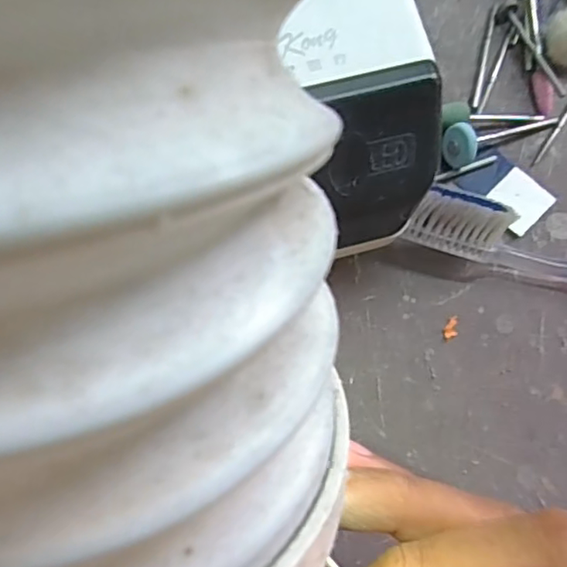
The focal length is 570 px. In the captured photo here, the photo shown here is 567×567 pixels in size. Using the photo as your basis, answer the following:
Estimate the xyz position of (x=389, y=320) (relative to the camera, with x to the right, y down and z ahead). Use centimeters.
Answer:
(3.6, 1.6, 20.2)

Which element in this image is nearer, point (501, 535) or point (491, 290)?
point (501, 535)

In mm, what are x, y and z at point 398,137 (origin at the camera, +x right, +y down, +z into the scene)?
(27, -33, 154)

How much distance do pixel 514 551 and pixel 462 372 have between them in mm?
98

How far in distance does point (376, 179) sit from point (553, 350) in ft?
0.328

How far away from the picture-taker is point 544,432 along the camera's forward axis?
0.644 feet

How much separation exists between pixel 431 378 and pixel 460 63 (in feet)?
0.396

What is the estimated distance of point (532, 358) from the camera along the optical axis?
20.4 cm

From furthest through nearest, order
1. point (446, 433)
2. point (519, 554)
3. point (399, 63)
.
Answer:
point (446, 433) → point (399, 63) → point (519, 554)

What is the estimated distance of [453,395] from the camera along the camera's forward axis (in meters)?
0.196

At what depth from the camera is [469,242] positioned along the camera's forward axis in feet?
0.659

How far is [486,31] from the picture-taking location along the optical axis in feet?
0.801

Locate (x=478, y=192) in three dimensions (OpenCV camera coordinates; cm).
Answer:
(6.9, -2.9, 22.2)

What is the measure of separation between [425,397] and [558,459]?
50 mm

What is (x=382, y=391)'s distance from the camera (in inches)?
7.63

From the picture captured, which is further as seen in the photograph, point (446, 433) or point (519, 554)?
point (446, 433)

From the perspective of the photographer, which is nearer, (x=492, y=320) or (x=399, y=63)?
(x=399, y=63)

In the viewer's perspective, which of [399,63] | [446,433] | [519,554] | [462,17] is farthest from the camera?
[462,17]

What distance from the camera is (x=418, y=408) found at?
193 millimetres

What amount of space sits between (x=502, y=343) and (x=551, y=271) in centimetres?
3.2

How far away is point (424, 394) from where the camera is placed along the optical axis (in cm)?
19.5

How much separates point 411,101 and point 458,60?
101 mm

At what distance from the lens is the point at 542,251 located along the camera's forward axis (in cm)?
21.8
